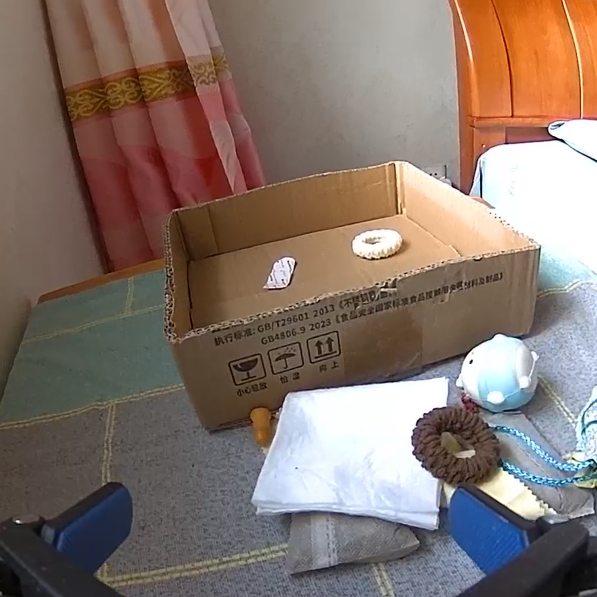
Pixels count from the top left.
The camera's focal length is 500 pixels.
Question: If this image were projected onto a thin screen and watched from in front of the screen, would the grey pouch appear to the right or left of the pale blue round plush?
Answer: Left.

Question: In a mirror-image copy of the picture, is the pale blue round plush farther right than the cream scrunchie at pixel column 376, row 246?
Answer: No.

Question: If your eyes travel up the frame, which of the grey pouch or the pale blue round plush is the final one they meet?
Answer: The pale blue round plush.

